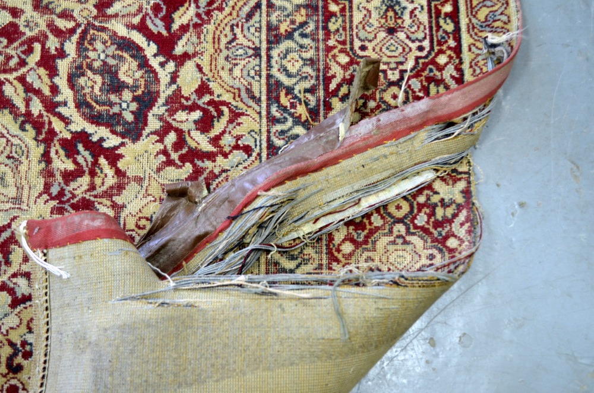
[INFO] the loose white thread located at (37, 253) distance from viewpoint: 68.1 cm
